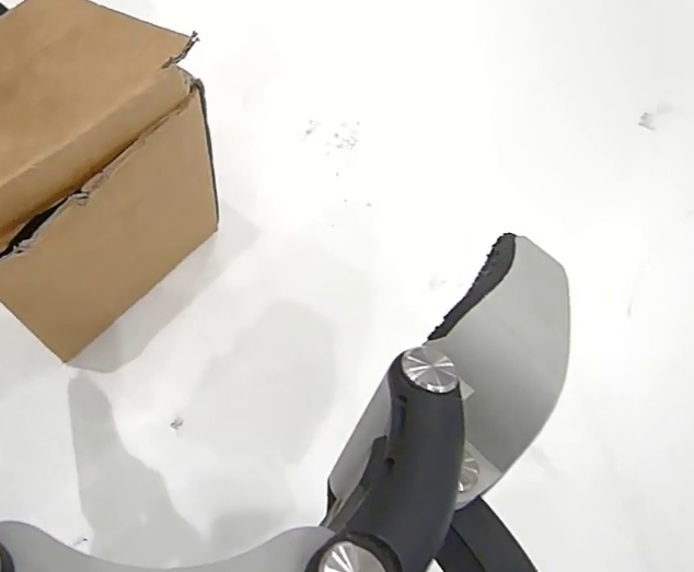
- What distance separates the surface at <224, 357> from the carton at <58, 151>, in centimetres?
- Approximately 10.4 centimetres.
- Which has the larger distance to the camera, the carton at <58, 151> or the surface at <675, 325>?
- The surface at <675, 325> is the farther one.
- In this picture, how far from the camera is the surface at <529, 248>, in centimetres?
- 10.2 centimetres, roughly.
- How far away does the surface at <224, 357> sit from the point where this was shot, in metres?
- Roughly 0.196 metres.
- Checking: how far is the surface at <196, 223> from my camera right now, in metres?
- Looks like 0.196 metres.
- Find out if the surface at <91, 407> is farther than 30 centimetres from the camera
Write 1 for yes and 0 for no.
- 0
